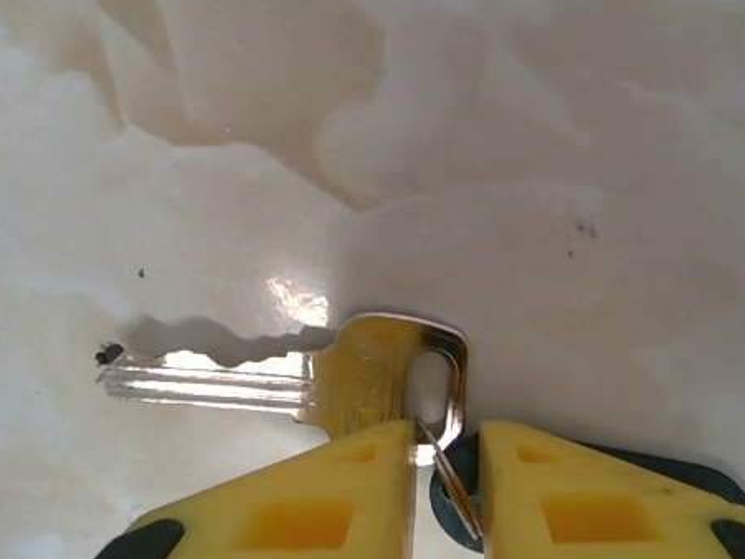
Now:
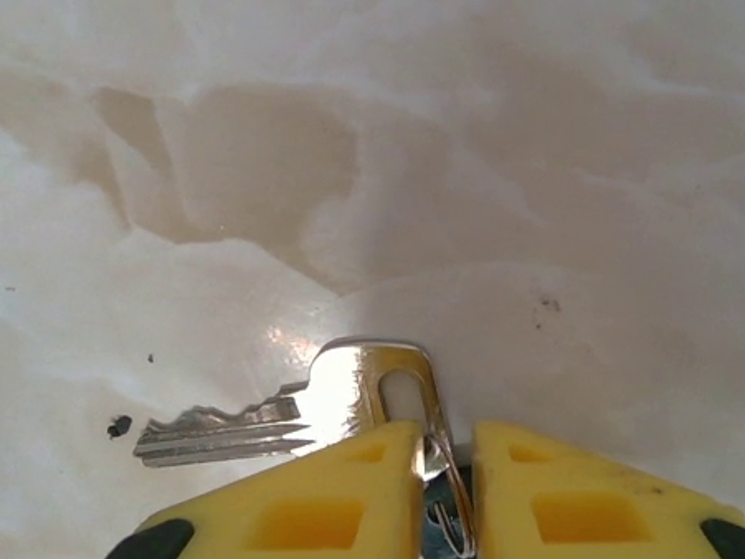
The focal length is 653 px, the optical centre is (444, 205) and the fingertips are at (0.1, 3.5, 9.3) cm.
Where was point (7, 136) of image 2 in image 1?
out of view
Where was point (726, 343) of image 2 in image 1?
out of view
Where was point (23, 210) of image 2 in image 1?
[2, 101]
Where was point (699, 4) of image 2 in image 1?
out of view
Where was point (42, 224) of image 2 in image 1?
[22, 117]
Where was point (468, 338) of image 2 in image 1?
[493, 264]
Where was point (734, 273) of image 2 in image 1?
out of view
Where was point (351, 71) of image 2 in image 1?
out of view
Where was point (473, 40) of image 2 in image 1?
out of view
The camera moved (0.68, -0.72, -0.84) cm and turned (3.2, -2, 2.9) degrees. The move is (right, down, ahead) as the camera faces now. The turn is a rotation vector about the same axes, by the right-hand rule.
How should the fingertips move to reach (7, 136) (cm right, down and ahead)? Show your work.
Match in image 1: out of view, so can't triangulate
Estimated depth ≈ 9.8 cm
Right of the camera = (x - centre x) × depth / focal length = (7 - 444) × 9.8 / 653 = -6.6 cm
Down from the camera = (y - centre y) × depth / focal length = (136 - 205) × 9.8 / 653 = -1.0 cm
Offset = (right, down, depth) - fingertips = (-6.6, -1.0, 9.8) - (0.1, 3.5, 9.3) = (-6.7, -4.5, 0.5) cm
If I closed now, would that point be between the fingertips? no
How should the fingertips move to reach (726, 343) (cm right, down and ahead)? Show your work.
Match in image 1: out of view, so can't triangulate
Estimated depth ≈ 9.2 cm
Right of the camera = (x - centre x) × depth / focal length = (726 - 444) × 9.2 / 653 = 4.0 cm
Down from the camera = (y - centre y) × depth / focal length = (343 - 205) × 9.2 / 653 = 1.9 cm
Offset = (right, down, depth) - fingertips = (4.0, 1.9, 9.2) - (0.1, 3.5, 9.3) = (3.9, -1.6, -0.1) cm
If I closed now, would that point be between the fingertips? maybe
